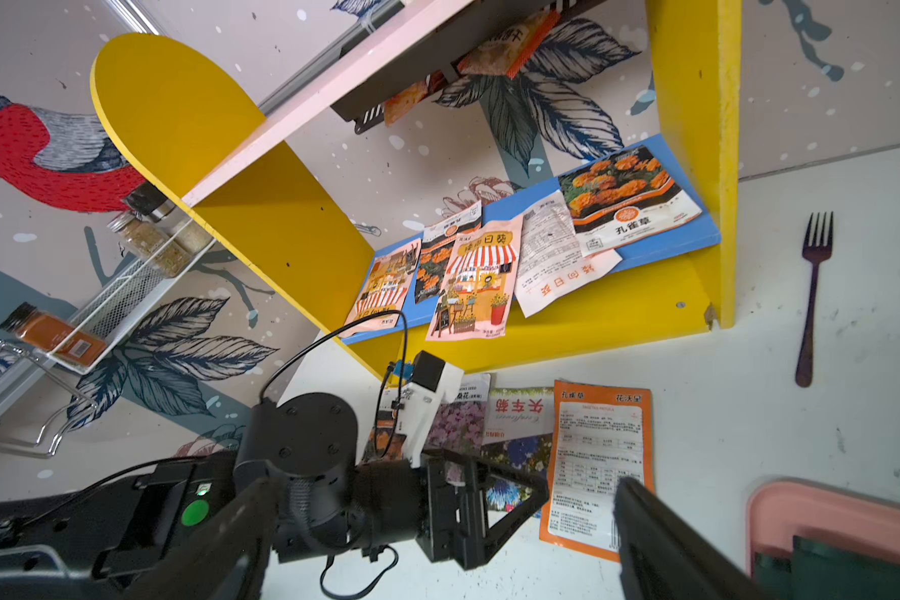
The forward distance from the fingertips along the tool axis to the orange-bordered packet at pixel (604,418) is 9.6 inches.
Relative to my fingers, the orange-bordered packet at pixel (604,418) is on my right.
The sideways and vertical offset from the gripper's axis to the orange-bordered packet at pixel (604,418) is 7.5 inches to the right and 8.3 inches down.
